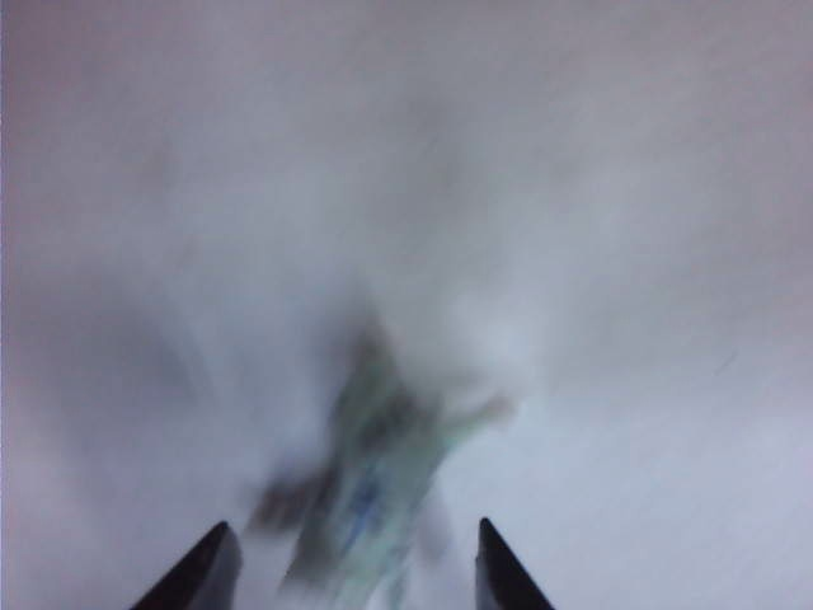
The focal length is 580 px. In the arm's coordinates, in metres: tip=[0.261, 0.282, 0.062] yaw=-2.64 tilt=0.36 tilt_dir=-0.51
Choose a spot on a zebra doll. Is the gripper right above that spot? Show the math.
Zebra doll: at (382, 472)
Where the gripper would land: (405, 435)
Offset right in the image ≈ -0.004 m
Offset up in the image ≈ -0.010 m
Image right, in the arm's axes = (cos(yaw), sin(yaw)) = (cos(-2.64), sin(-2.64)) = (-0.877, -0.481)
Image up, in the arm's axes = (-sin(yaw), cos(yaw)) = (0.481, -0.877)
Move = offset right · image right + offset up · image up = -0.004 · (-0.877, -0.481) + (-0.010) · (0.481, -0.877) = (-0.001, 0.011) m
Target = tip + move = (0.261, 0.282) + (-0.001, 0.011) = (0.260, 0.293) m
Distance to move = √((-0.001)² + 0.011²) = 0.011 m
Lined up (within 0.02 m)? 0.011 < 0.02, so yes
